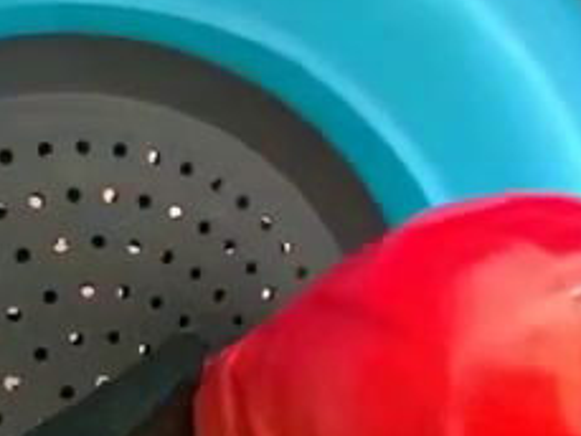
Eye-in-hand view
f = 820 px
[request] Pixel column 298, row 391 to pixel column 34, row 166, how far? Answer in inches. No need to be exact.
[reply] ~3 inches.
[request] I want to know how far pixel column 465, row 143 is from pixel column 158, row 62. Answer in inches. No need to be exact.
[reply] ~2 inches.
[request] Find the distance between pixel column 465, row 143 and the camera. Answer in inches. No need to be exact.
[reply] ~6 inches.
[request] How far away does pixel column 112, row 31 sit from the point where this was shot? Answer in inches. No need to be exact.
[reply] ~5 inches.
